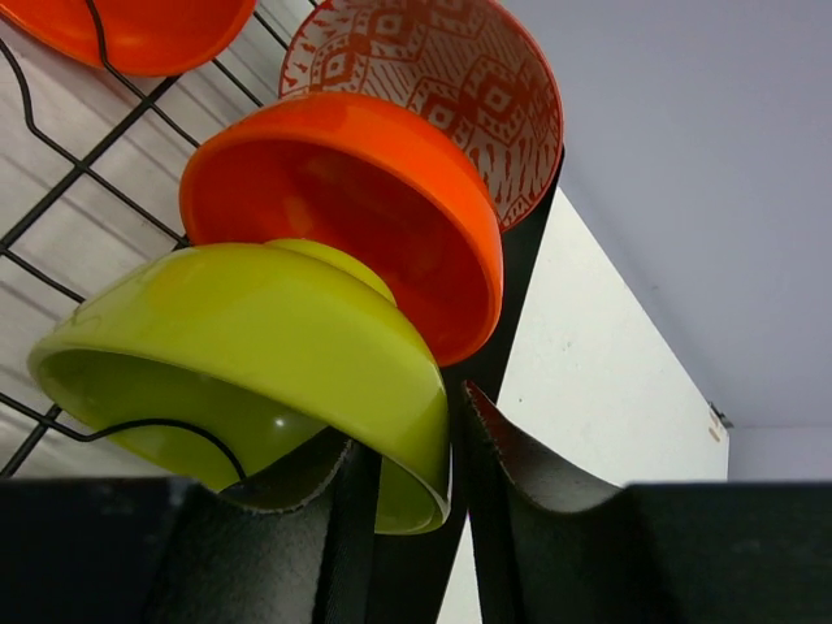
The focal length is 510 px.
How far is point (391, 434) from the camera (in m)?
0.109
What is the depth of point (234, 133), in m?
0.135
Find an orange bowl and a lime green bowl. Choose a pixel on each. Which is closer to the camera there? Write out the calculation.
Orange bowl: pixel (356, 146), depth ≈ 12.8 cm
Lime green bowl: pixel (261, 345), depth ≈ 9.9 cm
Depths: 9.9 < 12.8
Closer to the camera: lime green bowl
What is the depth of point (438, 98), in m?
0.229
